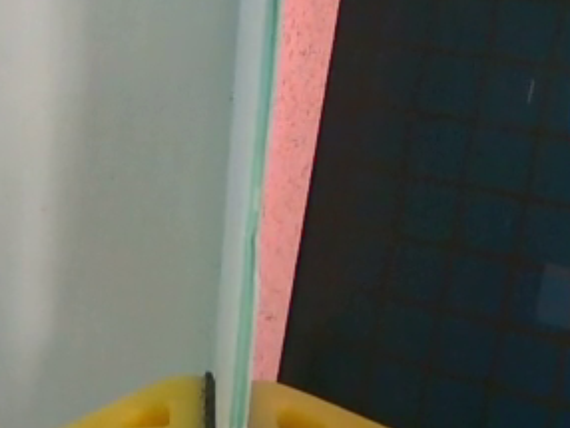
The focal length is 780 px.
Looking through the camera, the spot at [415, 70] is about 461 mm away.
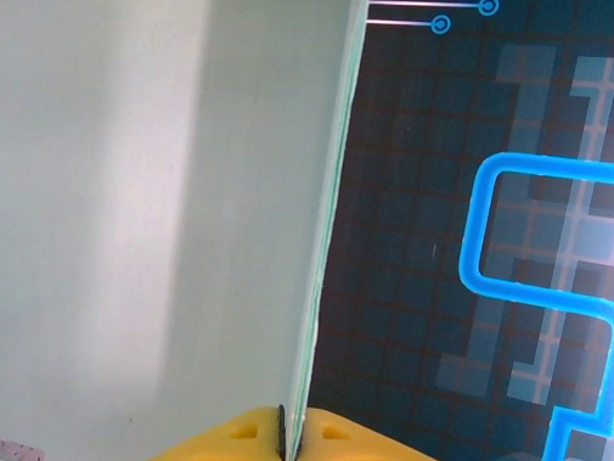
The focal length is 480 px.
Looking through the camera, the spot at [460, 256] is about 451 mm away.
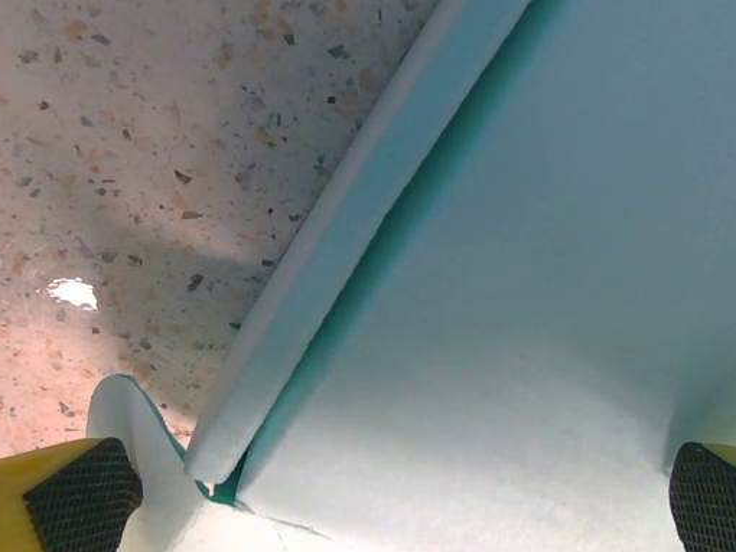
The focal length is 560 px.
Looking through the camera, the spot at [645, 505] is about 107 mm away.
